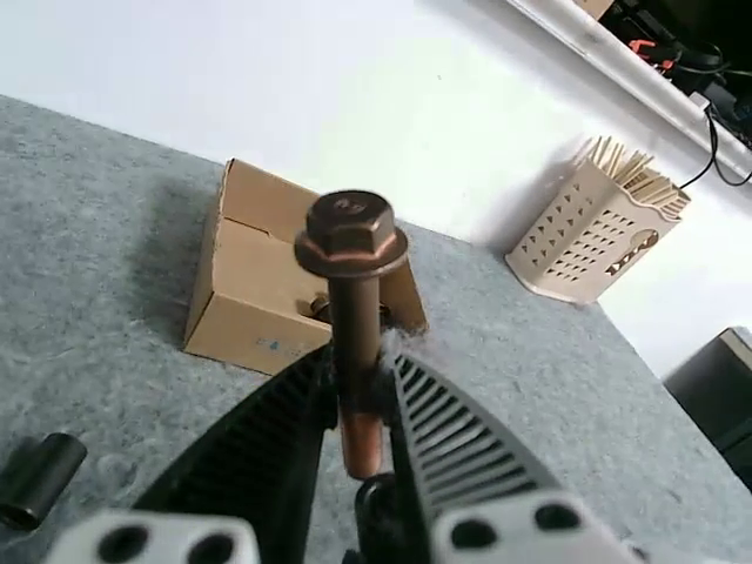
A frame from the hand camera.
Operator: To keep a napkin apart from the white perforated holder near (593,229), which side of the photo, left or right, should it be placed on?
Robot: left
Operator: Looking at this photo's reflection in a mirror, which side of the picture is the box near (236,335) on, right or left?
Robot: right
